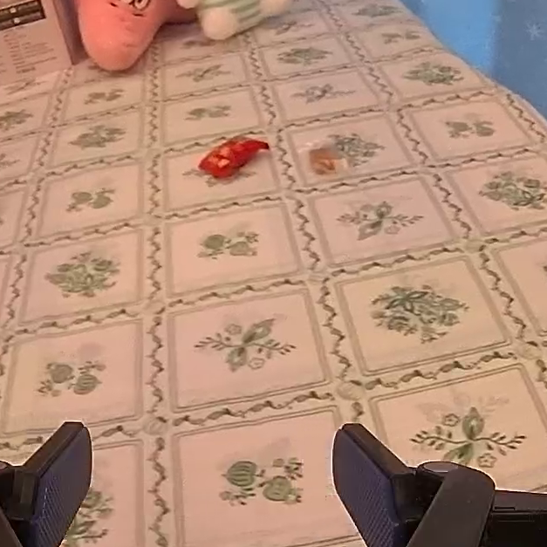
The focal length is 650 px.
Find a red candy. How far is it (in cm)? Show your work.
Location: (225, 159)
Endpoints: (207, 173), (255, 138)
Apparent size = √((255 − 207)² + (173 − 138)²) = 59 px
Real size ≈ 4.5 cm
Depth = focal length × real size / apparent size = 650 × 4.5 / 59 = 49.6 cm
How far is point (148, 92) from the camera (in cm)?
60.3
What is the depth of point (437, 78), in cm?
52.9
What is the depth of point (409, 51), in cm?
57.2
